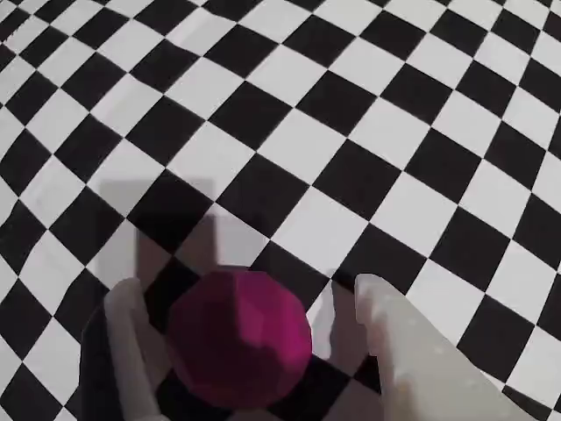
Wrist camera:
Input: In three-dimensional space, how far apart are the spot at <442, 132> and the pink ball at <237, 338>, in inches? A rough figure will do.
Output: 4
Input: Which is nearer to us in this shot, the pink ball at <237, 338> or the spot at <25, 203>?
Output: pink ball at <237, 338>
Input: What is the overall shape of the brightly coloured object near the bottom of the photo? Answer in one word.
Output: round
Input: Compute the norm of the vector from the spot at <184, 283> to the spot at <497, 15>. Use inches. A rough figure will do.
Output: 6
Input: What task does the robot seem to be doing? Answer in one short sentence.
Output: It seems to be grasping a magenta faceted ball on a checkered surface.
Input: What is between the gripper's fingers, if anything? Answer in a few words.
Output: a magenta, roughly round object
